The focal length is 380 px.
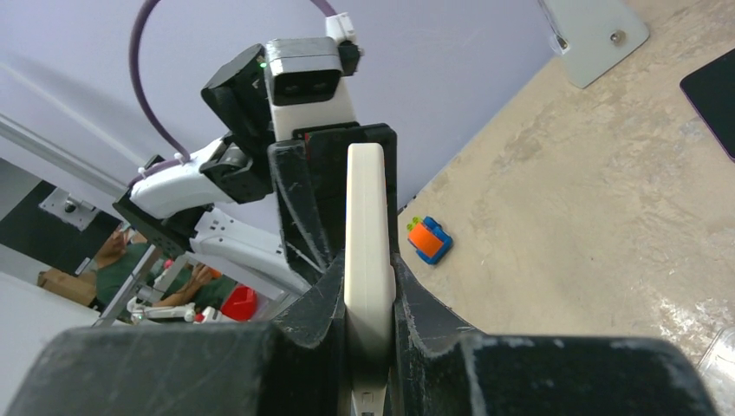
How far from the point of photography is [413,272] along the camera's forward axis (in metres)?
0.655

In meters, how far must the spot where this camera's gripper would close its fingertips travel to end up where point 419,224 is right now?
0.480

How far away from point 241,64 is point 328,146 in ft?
0.350

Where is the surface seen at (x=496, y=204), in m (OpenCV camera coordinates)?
(0.188, -0.013, 0.582)

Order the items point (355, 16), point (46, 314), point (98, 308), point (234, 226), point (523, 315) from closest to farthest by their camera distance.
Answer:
point (523, 315) < point (234, 226) < point (355, 16) < point (46, 314) < point (98, 308)

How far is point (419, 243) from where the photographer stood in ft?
1.974

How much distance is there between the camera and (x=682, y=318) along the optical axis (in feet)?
1.021

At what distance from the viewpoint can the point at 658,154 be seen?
411mm

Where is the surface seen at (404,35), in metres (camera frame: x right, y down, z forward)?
(0.057, -0.342, 0.720)

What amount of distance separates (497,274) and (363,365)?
44.3cm

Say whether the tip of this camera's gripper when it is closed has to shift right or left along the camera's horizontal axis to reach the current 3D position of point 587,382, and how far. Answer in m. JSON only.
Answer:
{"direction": "right", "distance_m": 0.020}

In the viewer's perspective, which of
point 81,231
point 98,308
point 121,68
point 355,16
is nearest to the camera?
point 355,16

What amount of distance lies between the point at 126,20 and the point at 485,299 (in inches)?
33.26

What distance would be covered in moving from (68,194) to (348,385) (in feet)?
4.296

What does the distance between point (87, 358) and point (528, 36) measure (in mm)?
830

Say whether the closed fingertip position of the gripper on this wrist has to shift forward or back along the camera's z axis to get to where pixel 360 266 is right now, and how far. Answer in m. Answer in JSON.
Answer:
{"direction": "back", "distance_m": 0.048}

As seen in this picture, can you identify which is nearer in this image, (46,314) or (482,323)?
(482,323)

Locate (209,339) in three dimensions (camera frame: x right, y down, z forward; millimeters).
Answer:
(-16, 12, 36)

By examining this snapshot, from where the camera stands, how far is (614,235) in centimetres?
39.9

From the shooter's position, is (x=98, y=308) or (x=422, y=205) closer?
(x=422, y=205)

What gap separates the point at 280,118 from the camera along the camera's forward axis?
0.249 meters

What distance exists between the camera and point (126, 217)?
50.6cm

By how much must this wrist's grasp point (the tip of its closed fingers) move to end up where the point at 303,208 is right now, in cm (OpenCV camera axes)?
(-4.4, -2.9, 9.7)

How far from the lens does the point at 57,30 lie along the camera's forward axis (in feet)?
2.479

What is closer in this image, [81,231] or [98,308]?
[81,231]

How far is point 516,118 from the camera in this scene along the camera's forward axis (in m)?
0.669

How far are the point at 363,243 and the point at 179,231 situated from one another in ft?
1.675
